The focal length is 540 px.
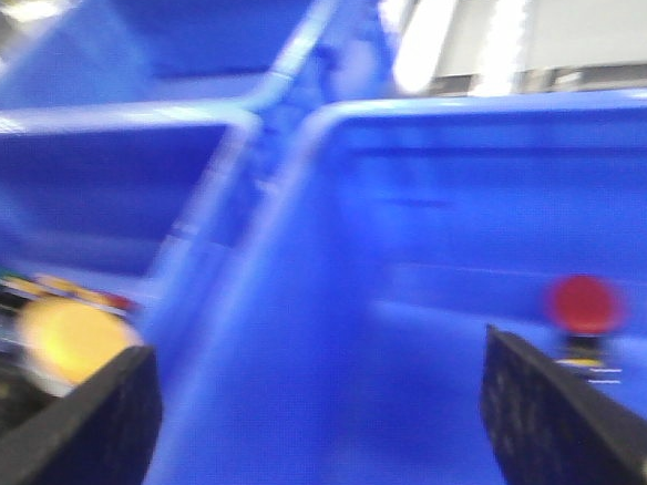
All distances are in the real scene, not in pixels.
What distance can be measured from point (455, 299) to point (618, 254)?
0.371 ft

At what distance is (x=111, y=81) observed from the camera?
74.3 centimetres

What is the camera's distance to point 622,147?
0.297 m

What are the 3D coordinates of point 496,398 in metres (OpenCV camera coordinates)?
(0.035, 0.031, 0.111)

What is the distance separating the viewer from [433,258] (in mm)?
429

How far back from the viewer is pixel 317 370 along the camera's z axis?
0.341 meters

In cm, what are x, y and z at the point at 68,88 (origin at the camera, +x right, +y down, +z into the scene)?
(-32.1, -19.4, 67.9)

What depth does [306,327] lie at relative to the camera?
1.086ft

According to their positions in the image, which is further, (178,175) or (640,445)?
(178,175)

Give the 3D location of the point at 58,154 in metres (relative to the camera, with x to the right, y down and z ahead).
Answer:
(-0.246, -0.082, 0.502)

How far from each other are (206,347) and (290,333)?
6.5 centimetres

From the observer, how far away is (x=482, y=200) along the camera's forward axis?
1.192 feet

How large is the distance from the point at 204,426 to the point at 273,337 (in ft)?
0.211

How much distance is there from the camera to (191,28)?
73.4cm

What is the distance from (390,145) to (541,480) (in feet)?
0.922

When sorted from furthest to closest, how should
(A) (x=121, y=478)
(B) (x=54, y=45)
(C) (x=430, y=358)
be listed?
1. (B) (x=54, y=45)
2. (C) (x=430, y=358)
3. (A) (x=121, y=478)

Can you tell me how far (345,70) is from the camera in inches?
20.09

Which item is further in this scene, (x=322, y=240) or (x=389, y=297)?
(x=389, y=297)

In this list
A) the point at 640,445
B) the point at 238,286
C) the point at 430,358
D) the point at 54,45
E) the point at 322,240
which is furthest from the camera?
the point at 54,45

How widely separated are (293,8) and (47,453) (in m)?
0.652

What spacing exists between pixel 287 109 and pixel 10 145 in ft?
0.953

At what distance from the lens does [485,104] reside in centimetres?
31.0

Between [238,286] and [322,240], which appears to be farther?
[322,240]
